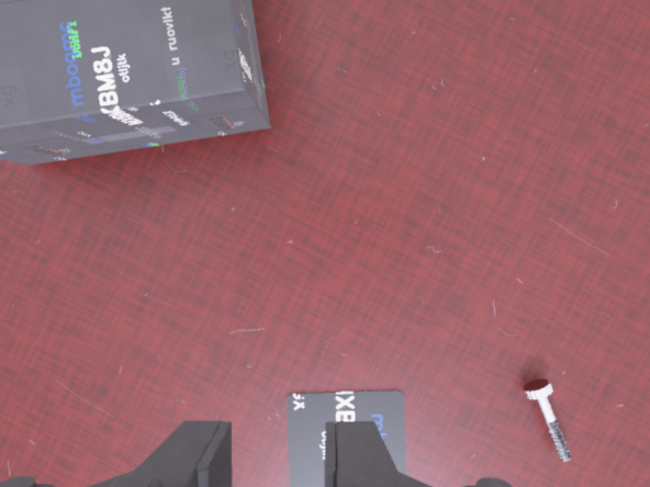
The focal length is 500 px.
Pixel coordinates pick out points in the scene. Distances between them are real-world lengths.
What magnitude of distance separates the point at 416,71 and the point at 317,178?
6.5cm

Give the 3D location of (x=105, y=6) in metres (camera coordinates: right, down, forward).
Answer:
(-0.071, -0.077, 0.164)

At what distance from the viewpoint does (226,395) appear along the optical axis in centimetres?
23.2

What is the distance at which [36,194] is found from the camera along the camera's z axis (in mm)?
231

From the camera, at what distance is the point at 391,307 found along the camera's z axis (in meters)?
0.229

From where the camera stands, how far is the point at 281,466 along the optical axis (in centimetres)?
23.2

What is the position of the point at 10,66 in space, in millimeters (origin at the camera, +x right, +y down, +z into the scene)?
(-103, -58, 165)

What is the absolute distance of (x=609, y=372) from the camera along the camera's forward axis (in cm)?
22.7

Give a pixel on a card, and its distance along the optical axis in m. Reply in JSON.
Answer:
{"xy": [312, 429], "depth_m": 0.230}

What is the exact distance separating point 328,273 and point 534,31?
141mm

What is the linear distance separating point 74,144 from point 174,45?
2.73 inches

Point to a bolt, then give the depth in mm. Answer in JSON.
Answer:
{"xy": [547, 412], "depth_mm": 220}

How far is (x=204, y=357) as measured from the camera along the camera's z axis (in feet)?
0.759

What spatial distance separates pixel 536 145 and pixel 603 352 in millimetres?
99

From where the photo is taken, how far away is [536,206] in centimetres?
22.5

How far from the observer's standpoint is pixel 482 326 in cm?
22.8
